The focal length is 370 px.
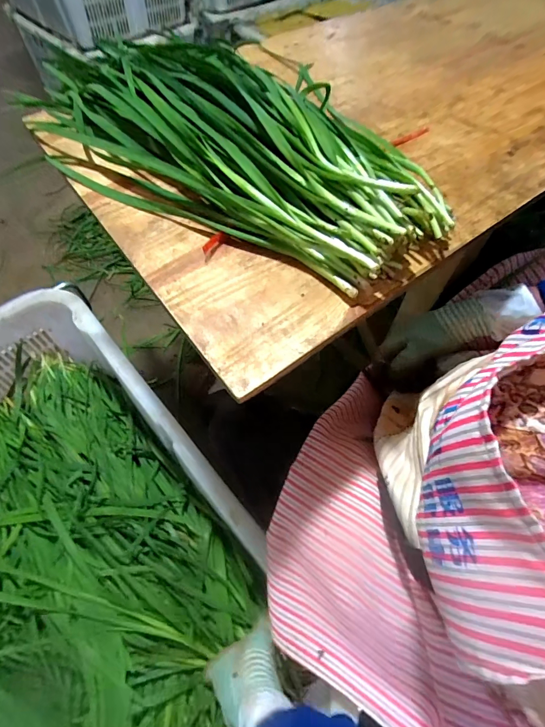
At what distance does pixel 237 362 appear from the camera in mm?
255

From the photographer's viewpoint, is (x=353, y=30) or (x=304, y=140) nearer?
(x=304, y=140)

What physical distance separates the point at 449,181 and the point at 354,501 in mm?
317

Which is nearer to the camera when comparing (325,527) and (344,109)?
(325,527)

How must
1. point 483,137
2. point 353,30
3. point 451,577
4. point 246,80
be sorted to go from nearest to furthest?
point 451,577
point 246,80
point 483,137
point 353,30

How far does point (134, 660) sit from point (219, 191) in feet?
1.69

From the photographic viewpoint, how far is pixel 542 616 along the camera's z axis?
15.9 centimetres

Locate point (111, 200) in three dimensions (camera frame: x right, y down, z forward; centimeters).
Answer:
(-15.2, -15.4, 33.8)

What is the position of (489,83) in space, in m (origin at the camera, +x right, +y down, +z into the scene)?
(0.274, -0.355, 0.464)

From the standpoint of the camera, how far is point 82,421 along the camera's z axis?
60.4cm

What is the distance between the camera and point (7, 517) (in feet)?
1.66

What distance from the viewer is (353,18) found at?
0.57 metres

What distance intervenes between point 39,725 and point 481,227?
695mm

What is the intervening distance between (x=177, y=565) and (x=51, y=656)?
6.55 inches

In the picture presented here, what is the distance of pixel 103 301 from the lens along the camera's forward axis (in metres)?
1.06

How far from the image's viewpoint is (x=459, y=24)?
23.01 inches

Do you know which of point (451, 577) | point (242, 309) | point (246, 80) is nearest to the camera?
point (451, 577)

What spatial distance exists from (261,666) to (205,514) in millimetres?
188

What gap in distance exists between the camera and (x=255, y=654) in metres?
0.38

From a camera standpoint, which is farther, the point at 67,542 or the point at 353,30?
the point at 353,30

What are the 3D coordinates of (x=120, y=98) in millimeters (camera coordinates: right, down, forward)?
(-147, -256, 342)

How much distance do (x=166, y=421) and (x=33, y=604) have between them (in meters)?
0.26

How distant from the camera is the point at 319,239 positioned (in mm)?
274
